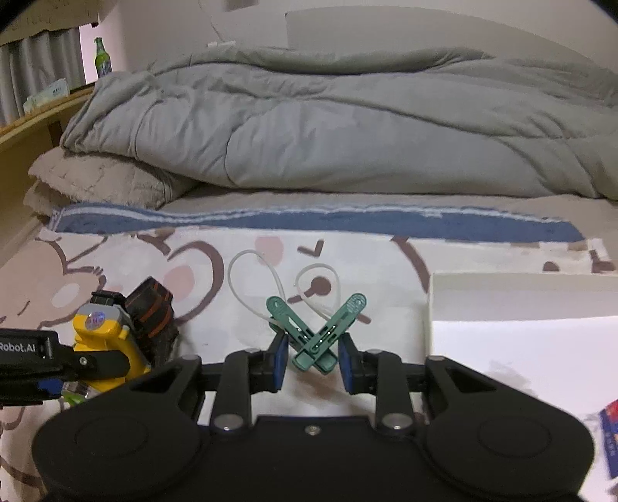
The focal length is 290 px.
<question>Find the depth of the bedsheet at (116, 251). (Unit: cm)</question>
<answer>33.4 cm</answer>
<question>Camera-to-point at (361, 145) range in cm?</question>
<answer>40.0 cm</answer>
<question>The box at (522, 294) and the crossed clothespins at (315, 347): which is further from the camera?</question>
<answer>the box</answer>
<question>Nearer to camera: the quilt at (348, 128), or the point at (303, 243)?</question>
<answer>the point at (303, 243)</answer>
